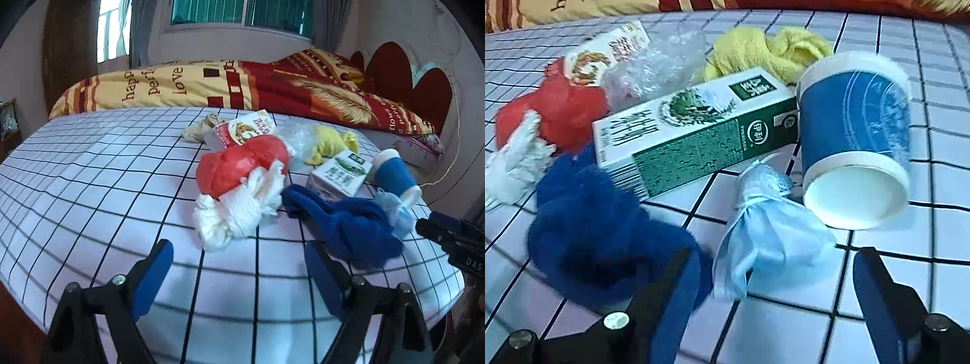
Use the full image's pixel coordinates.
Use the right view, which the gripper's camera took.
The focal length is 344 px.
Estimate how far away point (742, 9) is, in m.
0.488
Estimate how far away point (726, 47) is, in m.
0.271
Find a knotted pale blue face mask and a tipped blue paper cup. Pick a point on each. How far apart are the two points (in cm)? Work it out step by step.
Knotted pale blue face mask: at (766, 239), depth ≈ 14.9 cm
Tipped blue paper cup: at (855, 138), depth ≈ 15.6 cm
Difference in the image plane ≈ 6.1 cm
Depth difference = 15.6 − 14.9 = 0.7 cm
Total distance = √(difference in the image plane² + depth difference²) = √(6.1² + 0.7²) = 6.1 cm
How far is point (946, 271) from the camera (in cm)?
15.4
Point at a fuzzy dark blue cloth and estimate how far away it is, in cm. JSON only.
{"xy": [603, 228], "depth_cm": 14.0}
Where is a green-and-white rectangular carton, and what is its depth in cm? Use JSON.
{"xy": [693, 127], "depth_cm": 19.6}
